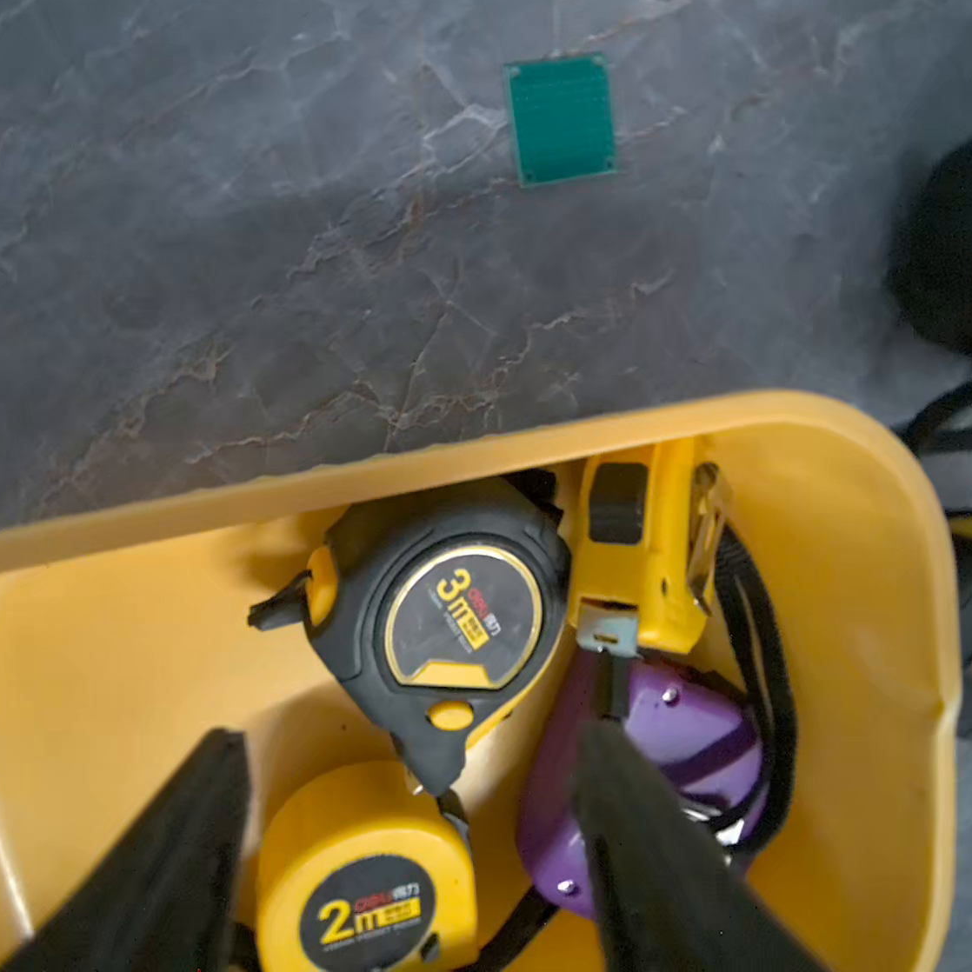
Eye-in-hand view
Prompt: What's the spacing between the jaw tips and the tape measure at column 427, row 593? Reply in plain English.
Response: Something like 4.1 centimetres.

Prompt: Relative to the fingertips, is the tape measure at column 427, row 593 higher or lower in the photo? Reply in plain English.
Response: In the photo, the tape measure at column 427, row 593 appears higher than the fingertips.

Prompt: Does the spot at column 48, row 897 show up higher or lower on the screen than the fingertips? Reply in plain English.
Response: In the picture, the spot at column 48, row 897 appears lower than the fingertips.

